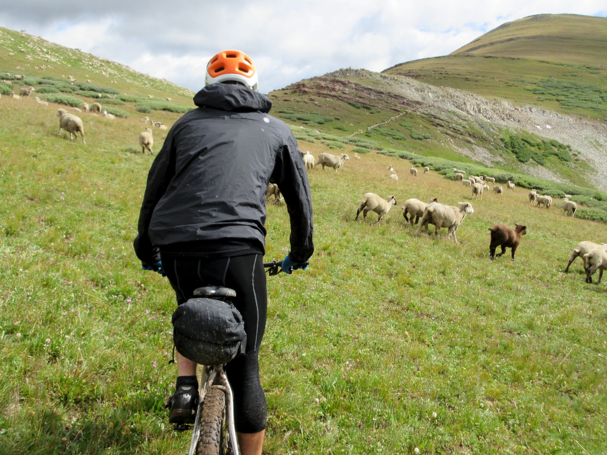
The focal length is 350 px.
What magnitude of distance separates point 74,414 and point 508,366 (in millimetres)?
6426

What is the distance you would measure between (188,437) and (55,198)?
321 inches

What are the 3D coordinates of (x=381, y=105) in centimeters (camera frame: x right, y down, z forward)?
(1771, -2766, 7979)

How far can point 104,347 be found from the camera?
3.81 metres

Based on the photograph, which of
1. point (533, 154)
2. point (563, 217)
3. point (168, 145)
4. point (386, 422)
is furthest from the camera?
point (533, 154)

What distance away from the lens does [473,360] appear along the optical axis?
618 cm

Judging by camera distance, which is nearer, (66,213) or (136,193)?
(66,213)

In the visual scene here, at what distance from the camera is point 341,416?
13.0 feet

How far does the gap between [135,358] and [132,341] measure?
41 cm

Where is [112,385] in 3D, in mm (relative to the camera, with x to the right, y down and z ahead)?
(-1770, 1470, 3273)

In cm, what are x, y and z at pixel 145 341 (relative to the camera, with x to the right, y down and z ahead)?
(-190, 137, 425)

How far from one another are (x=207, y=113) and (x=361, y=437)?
351 centimetres

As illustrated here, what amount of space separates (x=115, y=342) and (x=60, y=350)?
556mm

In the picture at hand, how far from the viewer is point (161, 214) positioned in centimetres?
213

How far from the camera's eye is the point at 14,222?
6.50 meters

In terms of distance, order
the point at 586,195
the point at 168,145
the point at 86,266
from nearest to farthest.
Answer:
the point at 168,145
the point at 86,266
the point at 586,195

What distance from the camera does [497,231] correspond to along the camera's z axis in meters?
13.7

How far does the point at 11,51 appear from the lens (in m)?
61.4

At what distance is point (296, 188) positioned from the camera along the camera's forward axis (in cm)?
254

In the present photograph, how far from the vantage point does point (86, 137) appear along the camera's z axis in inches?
689

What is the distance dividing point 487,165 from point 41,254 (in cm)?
6800

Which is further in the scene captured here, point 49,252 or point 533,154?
point 533,154

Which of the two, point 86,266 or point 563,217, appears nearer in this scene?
point 86,266
